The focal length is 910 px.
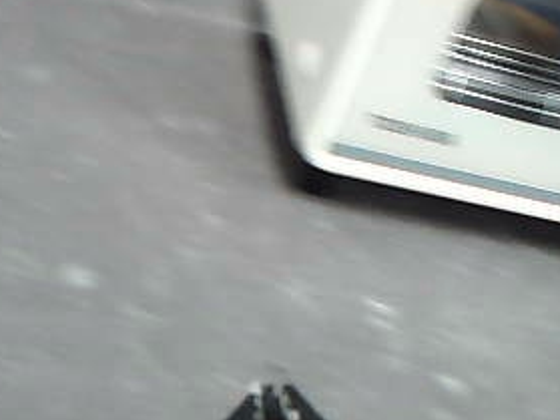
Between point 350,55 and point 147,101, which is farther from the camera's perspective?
point 147,101

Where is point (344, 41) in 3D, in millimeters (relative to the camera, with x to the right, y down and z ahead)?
(27, -70, 380)

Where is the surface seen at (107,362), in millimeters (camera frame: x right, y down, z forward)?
(-57, 51, 300)

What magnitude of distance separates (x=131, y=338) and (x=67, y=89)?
172 millimetres

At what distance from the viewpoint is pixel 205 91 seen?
1.594 ft

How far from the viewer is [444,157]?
1.340 feet

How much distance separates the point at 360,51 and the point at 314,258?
3.49 inches

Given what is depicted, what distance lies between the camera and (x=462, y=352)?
0.37 m

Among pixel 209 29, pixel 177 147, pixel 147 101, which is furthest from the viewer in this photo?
pixel 209 29

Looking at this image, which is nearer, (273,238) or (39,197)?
(39,197)

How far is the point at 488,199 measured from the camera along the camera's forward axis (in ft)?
1.39

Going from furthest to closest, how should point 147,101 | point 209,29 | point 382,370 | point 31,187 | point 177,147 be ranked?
point 209,29 > point 147,101 > point 177,147 > point 31,187 > point 382,370

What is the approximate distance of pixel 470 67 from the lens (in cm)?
38.2

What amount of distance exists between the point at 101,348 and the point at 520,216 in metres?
0.26

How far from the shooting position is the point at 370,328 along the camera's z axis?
0.36m

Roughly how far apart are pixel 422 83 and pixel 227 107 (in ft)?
0.42

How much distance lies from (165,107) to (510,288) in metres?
0.19

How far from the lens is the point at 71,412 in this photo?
0.909 feet

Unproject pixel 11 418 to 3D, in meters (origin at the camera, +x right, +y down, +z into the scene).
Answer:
(-0.080, 0.062, 0.268)

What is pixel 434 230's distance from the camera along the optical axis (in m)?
0.44

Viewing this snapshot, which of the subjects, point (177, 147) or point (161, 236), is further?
point (177, 147)

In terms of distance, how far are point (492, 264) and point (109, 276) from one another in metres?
0.19

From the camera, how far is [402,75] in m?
0.38
